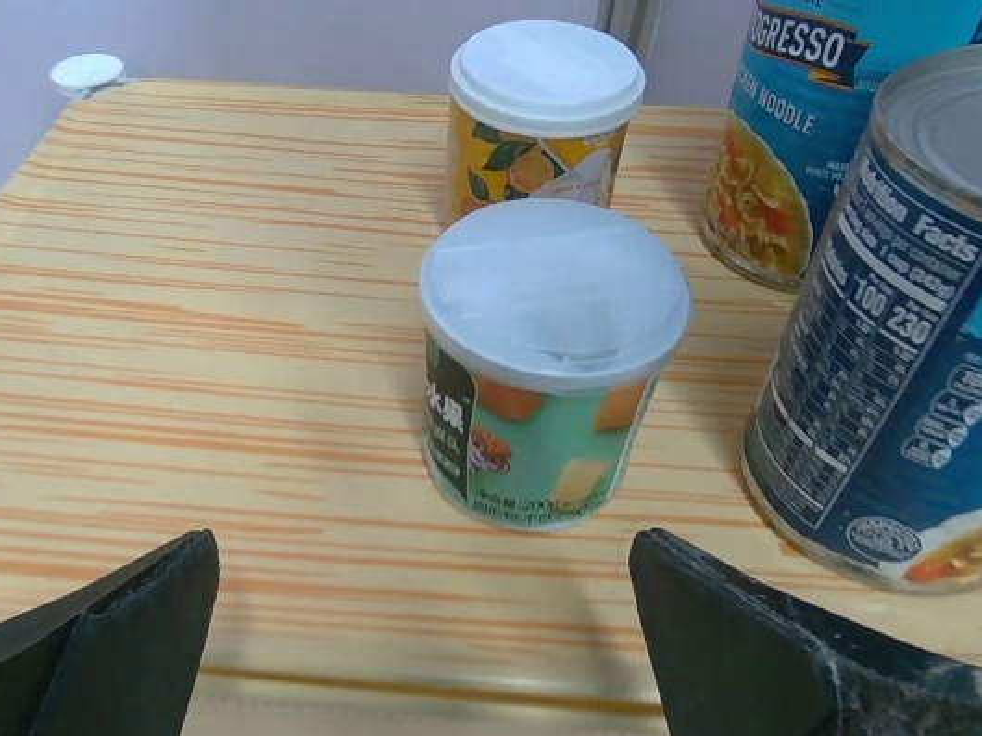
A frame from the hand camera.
Q1. Turning the picture a quarter turn counterclockwise, is the green can located at (556, 304) then above or below the small can located at (881, 427)?
A1. below

Q2. Which way would a fan aimed from the green can located at (556, 304) at the small can located at (881, 427) push the air, left or right as seen by the camera?
A2. right

Q3. If you crop this photo a little at a time from the top edge, which of the green can located at (556, 304) or the small can located at (881, 427) gets cut off first?
A3. the green can

